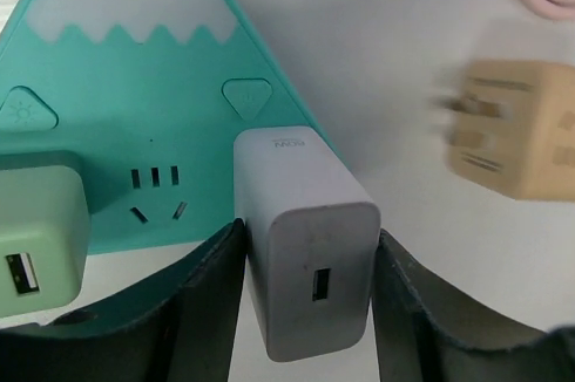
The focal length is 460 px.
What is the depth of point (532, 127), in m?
0.178
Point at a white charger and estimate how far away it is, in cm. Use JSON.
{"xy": [312, 220], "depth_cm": 11.5}
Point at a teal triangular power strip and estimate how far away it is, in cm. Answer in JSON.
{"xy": [128, 62], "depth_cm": 14.2}
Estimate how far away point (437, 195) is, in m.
0.238
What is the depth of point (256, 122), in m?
0.162
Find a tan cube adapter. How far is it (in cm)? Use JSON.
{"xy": [545, 129], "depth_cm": 17.8}
